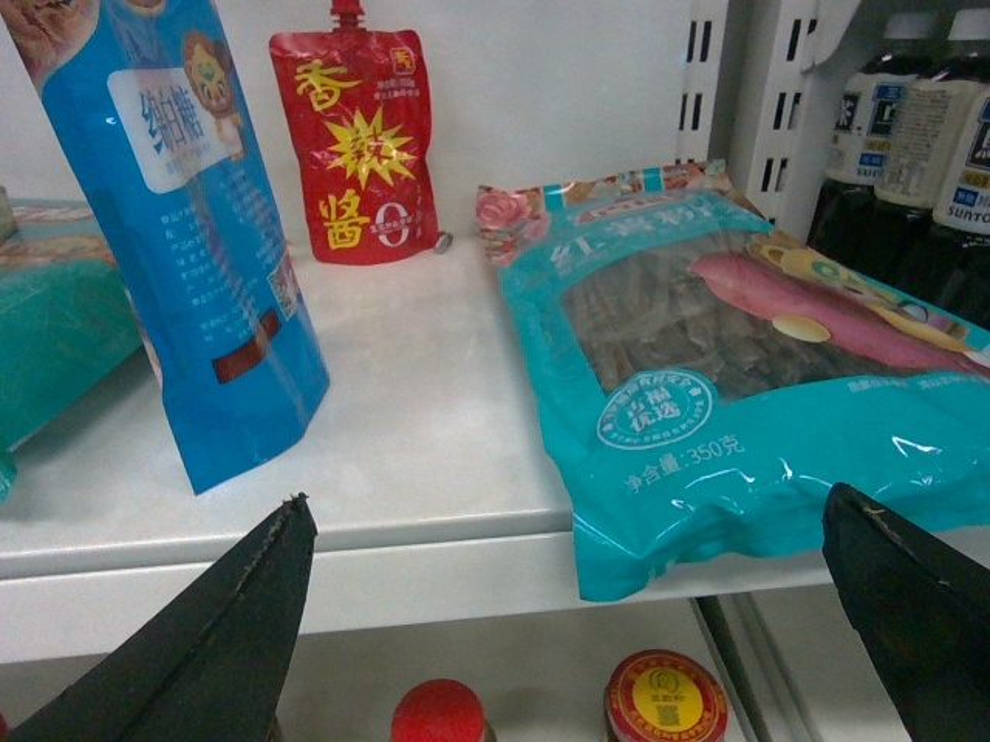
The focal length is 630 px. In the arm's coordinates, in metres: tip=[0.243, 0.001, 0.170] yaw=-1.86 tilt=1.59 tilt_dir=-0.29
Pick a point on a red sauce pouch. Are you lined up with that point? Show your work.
Red sauce pouch: pixel (353, 147)
Spot straight below the gripper: below the image
Gap right in the image ≈ -0.111 m
Gap up in the image ≈ 0.370 m
Image right, in the arm's axes = (cos(yaw), sin(yaw)) = (cos(-1.86), sin(-1.86)) = (-0.285, -0.958)
Image up, in the arm's axes = (-sin(yaw), cos(yaw)) = (0.958, -0.285)
Move = gap right × image right + gap up × image up = -0.111 × (-0.285, -0.958) + 0.370 × (0.958, -0.285) = (0.386, 0.001) m
New position = tip + move = (0.243, 0.001) + (0.386, 0.001) = (0.629, 0.002) m
Distance to move = √(0.386² + 0.001²) = 0.386 m
Lined up (within 0.02 m)? 0.386 ≥ 0.02, so no
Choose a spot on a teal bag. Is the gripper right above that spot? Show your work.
Teal bag: pixel (727, 373)
Spot straight below the gripper: below the image
Gap right in the image ≈ 0.071 m
Gap up in the image ≈ 0.125 m
Image right, in the arm's axes = (cos(yaw), sin(yaw)) = (cos(-1.86), sin(-1.86)) = (-0.285, -0.958)
Image up, in the arm's axes = (-sin(yaw), cos(yaw)) = (0.958, -0.285)
Move = gap right × image right + gap up × image up = 0.071 × (-0.285, -0.958) + 0.125 × (0.958, -0.285) = (0.100, -0.104) m
New position = tip + move = (0.243, 0.001) + (0.100, -0.104) = (0.343, -0.103) m
Distance to move = √(0.100² + (-0.104)²) = 0.144 m
Lined up (within 0.02 m)? 0.144 ≥ 0.02, so no
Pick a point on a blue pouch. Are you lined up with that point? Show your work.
Blue pouch: pixel (194, 232)
Spot straight below the gripper: below the image
Gap right in the image ≈ -0.109 m
Gap up in the image ≈ 0.123 m
Image right, in the arm's axes = (cos(yaw), sin(yaw)) = (cos(-1.86), sin(-1.86)) = (-0.285, -0.958)
Image up, in the arm's axes = (-sin(yaw), cos(yaw)) = (0.958, -0.285)
Move = gap right × image right + gap up × image up = -0.109 × (-0.285, -0.958) + 0.123 × (0.958, -0.285) = (0.149, 0.069) m
New position = tip + move = (0.243, 0.001) + (0.149, 0.069) = (0.392, 0.070) m
Distance to move = √(0.149² + 0.069²) = 0.164 m
Lined up (within 0.02 m)? 0.164 ≥ 0.02, so no
